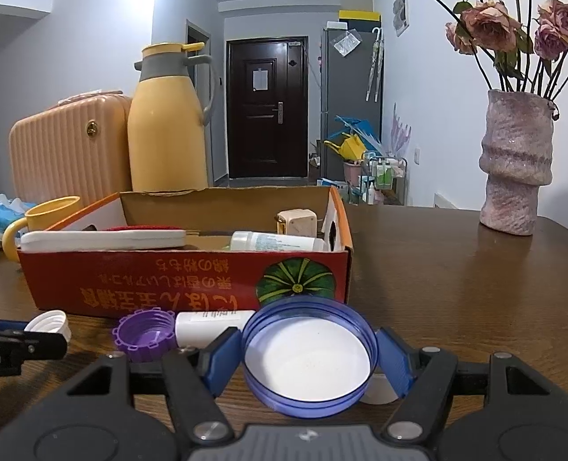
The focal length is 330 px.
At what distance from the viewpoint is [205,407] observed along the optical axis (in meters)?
0.063

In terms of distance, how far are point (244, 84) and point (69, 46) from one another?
2.590 m

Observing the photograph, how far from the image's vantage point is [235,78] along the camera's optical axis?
14.431ft

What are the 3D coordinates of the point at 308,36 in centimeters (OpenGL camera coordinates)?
(29.5, 274.1, -407.3)

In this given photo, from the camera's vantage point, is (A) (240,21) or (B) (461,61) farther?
(A) (240,21)

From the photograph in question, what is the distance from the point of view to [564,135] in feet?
1.647

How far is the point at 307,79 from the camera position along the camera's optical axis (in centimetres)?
429.3

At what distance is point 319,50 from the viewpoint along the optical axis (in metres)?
4.136

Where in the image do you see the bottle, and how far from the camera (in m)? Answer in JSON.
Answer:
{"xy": [211, 324], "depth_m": 0.223}

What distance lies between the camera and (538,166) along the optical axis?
0.400 meters

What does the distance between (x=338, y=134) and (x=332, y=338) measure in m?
2.749

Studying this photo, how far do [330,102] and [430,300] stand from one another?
111.28 inches

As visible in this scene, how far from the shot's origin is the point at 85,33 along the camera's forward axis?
230.2cm

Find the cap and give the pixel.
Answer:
[147,333]

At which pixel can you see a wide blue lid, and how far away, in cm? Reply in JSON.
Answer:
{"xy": [309, 362], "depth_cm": 13.4}

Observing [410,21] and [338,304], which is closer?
[338,304]

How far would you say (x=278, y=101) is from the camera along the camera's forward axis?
14.551 ft

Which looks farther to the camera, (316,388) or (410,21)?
(410,21)

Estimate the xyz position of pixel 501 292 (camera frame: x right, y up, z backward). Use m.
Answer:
(0.229, -0.062, -0.291)

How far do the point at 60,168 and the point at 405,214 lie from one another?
0.646m
